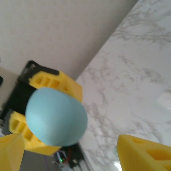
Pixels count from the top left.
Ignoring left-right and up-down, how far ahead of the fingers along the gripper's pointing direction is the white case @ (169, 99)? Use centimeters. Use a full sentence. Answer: Along the gripper's pointing direction, the white case @ (169, 99) lies ahead of the fingertips by 25.7 centimetres.
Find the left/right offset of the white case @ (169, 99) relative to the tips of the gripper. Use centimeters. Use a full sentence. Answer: The arm's lateral step to align the jaws with the white case @ (169, 99) is 26.8 centimetres to the right.
